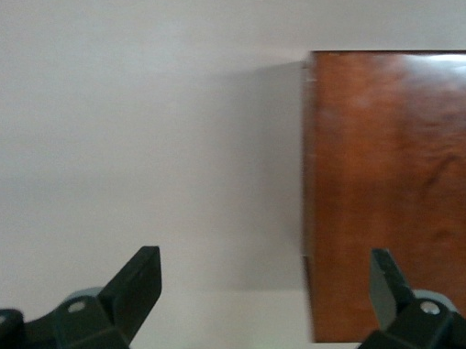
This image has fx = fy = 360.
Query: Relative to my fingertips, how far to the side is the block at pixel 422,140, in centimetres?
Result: 15.9 centimetres to the right
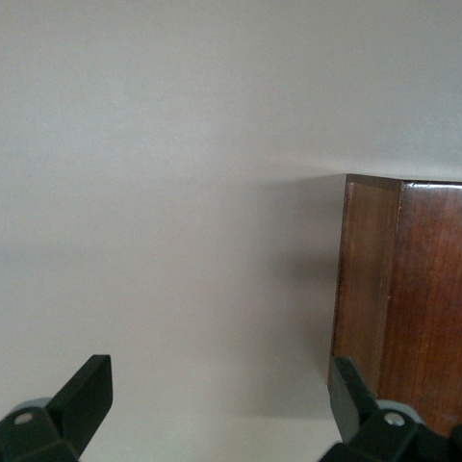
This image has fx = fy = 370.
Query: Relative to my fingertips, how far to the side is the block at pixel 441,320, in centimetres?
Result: 20.2 centimetres to the right
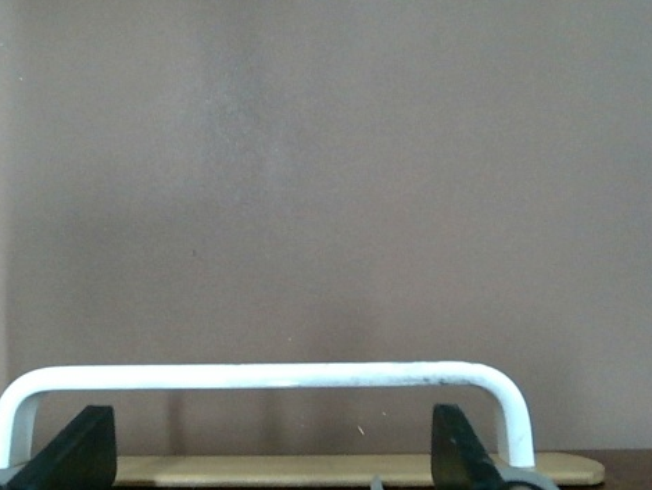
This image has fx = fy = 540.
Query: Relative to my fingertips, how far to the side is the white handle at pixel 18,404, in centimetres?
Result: 7.4 centimetres to the left
